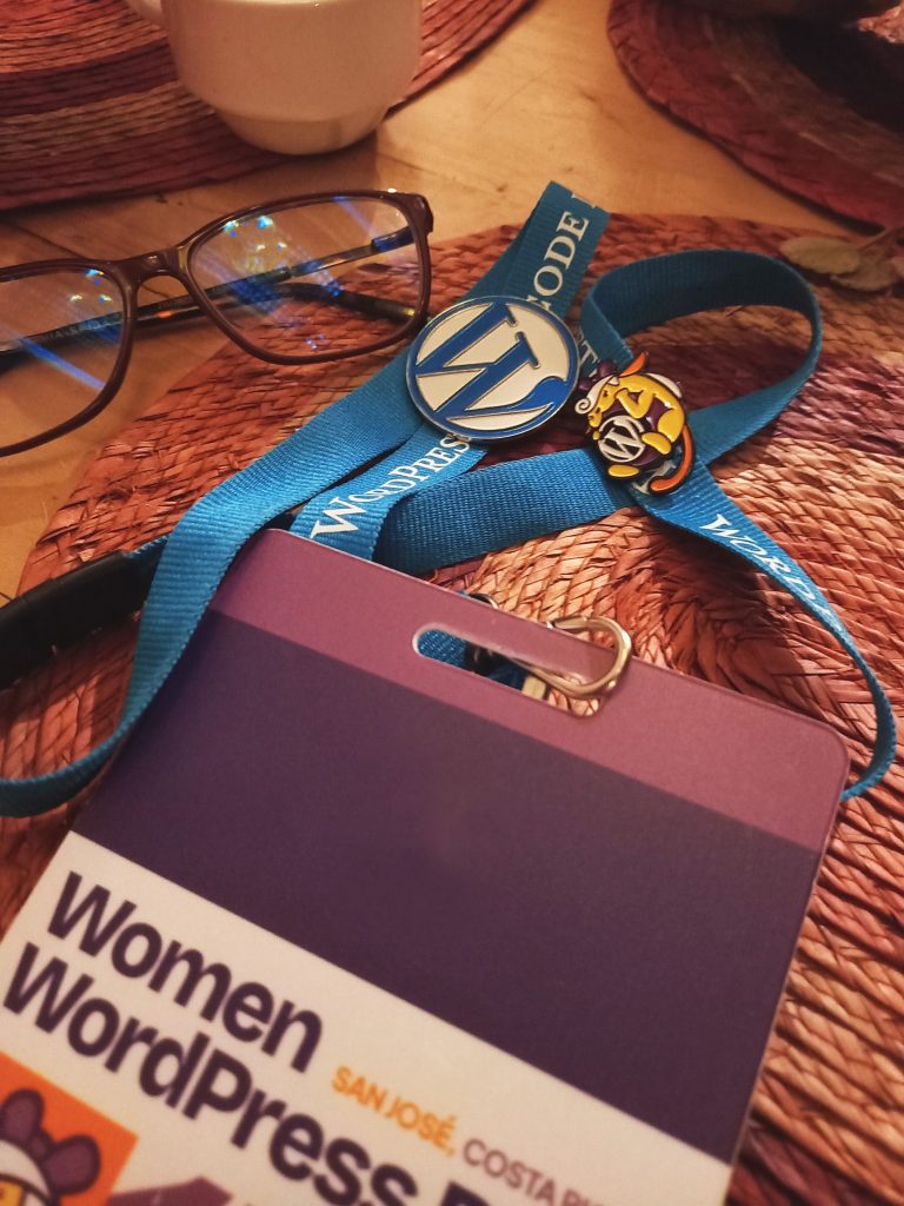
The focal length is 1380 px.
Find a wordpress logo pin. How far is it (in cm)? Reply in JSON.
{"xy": [492, 368], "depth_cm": 27.0}
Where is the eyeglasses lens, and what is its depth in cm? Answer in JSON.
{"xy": [314, 277], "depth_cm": 28.7}
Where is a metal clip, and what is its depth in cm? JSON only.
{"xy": [552, 676], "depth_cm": 21.3}
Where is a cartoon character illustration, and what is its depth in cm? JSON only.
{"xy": [639, 425], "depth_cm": 25.9}
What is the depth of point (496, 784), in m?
0.206
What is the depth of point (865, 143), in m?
0.309
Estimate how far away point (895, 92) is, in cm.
32.0
